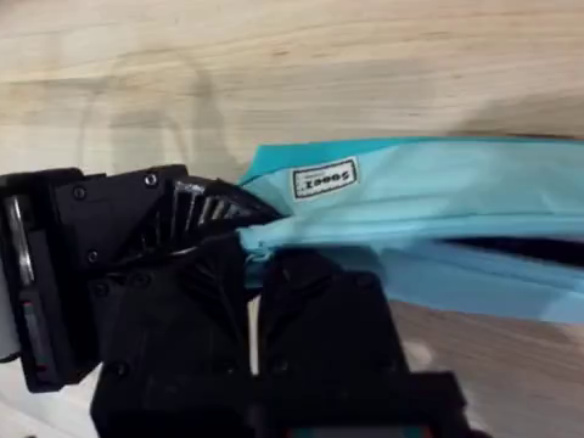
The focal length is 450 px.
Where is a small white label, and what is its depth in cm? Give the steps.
Location: (325, 183)
Endpoints: (291, 185), (357, 172)
Span in pixels = √((357 - 291)² + (185 - 172)²) = 67 px
True span ≈ 3.1 cm
Depth = focal length × true span / span in pixels = 450 × 3.1 / 67 = 20.8 cm
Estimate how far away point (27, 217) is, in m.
0.169
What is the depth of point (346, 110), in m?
0.302
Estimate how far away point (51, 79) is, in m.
0.444
